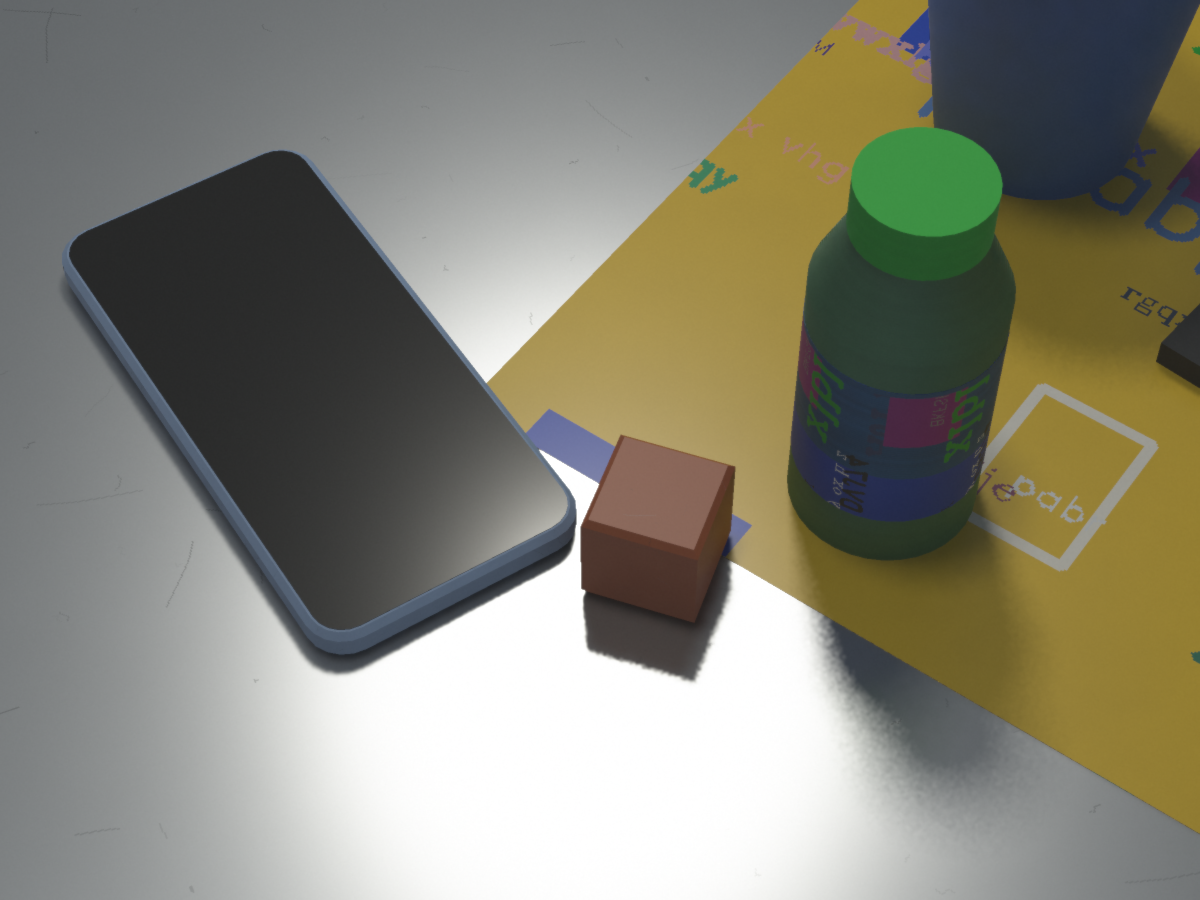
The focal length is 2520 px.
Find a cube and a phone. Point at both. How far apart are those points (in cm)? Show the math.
Cube: pixel (656, 528), depth ≈ 54.0 cm
Phone: pixel (318, 400), depth ≈ 58.5 cm
Gap in the image plane ≈ 8.2 cm
Depth gap = 58.5 - 54.0 = 4.5 cm
Distance = sqrt(gap in the image plane^2 + depth gap^2) = sqrt(8.2^2 + 4.5^2) = 9.4 cm
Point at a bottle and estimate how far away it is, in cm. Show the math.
Location: (902, 349)
Opposite edges: (801, 331), (1004, 355)
Size in pixels = sqrt((1004 - 801)^2 + (355 - 331)^2) = 204 px
Actual size ≈ 4.2 cm
Distance from the camera = focal length * actual size / size in pixels = 2520 * 4.2 / 204 = 51.9 cm
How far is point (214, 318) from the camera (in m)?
0.600
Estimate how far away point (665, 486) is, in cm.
54.6
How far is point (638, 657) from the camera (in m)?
0.552
